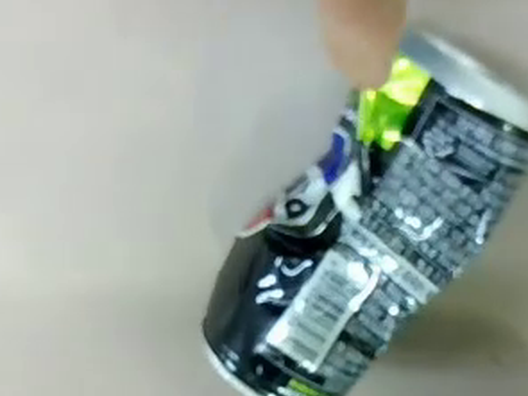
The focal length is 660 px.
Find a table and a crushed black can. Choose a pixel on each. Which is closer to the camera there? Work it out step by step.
Table: at (9, 162), depth ≈ 23.4 cm
Crushed black can: at (366, 226), depth ≈ 17.4 cm
Compare the depths: 17.4 < 23.4
Closer: crushed black can
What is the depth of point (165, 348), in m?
0.24
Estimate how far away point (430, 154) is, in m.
0.16
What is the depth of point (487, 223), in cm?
17.0
